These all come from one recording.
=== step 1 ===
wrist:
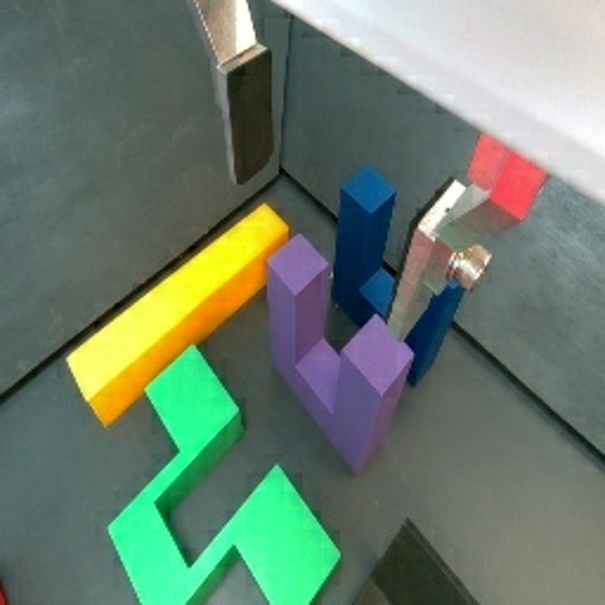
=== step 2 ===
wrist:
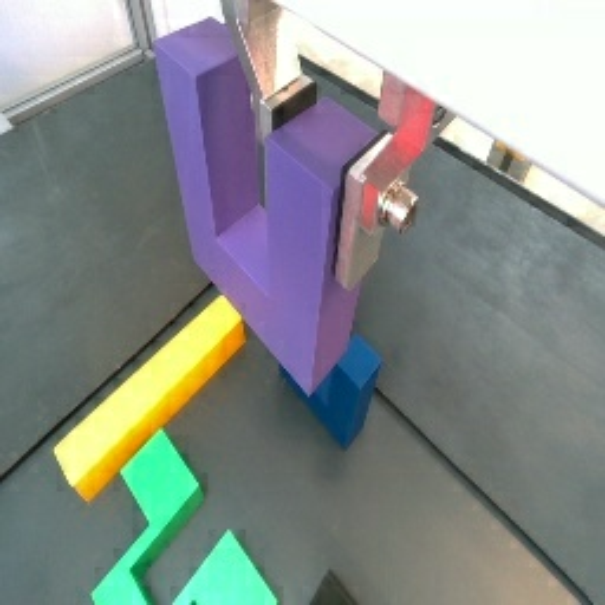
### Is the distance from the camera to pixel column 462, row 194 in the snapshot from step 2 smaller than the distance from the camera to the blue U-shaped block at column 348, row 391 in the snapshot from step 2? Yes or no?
No.

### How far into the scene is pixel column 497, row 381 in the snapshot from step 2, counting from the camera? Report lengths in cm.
It's about 35.6 centimeters away.

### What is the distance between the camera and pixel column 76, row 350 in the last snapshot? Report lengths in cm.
Maybe 39.0 centimeters.

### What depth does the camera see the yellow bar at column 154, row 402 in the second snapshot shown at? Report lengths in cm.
Roughly 36.4 centimeters.

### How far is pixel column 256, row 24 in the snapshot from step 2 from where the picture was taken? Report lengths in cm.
Looks like 11.9 centimeters.

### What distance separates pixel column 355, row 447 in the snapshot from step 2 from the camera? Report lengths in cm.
Pixel column 355, row 447 in the snapshot from step 2 sits about 38.5 centimeters away.

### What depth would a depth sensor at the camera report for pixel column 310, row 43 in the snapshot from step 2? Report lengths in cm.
65.7 centimeters or so.

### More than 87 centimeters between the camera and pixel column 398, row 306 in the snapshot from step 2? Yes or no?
No.

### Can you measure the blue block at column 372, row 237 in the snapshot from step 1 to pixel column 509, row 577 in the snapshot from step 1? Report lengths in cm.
That's roughly 20.1 centimeters.

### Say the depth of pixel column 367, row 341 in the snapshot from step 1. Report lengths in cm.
I'd estimate 21.6 centimeters.

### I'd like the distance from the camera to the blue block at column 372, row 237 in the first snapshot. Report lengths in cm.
It's about 28.6 centimeters away.

